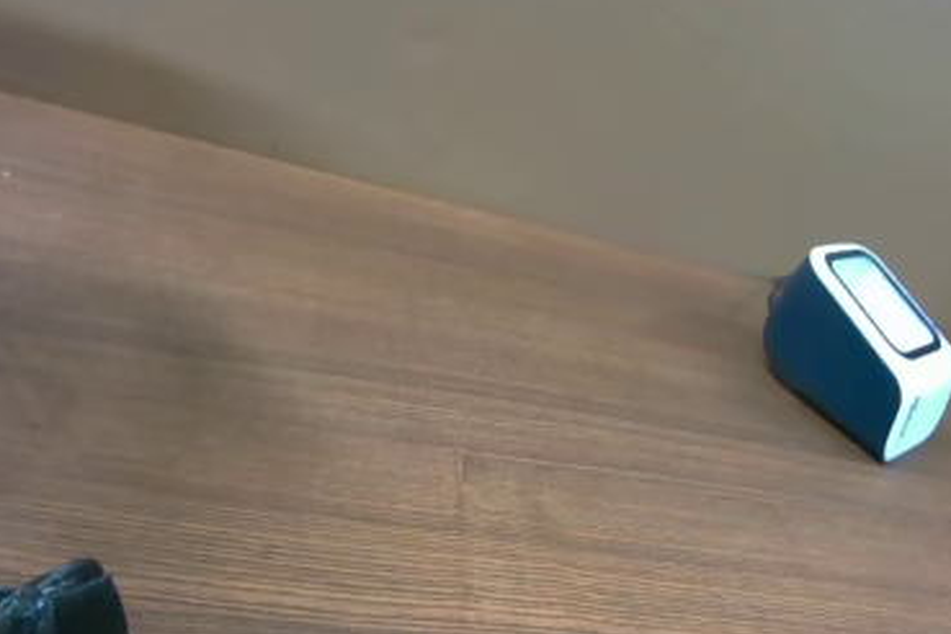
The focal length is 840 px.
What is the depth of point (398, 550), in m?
0.326
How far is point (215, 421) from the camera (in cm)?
35.0
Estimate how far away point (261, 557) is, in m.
0.301
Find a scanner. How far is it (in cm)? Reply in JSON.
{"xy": [862, 349], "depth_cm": 49.9}
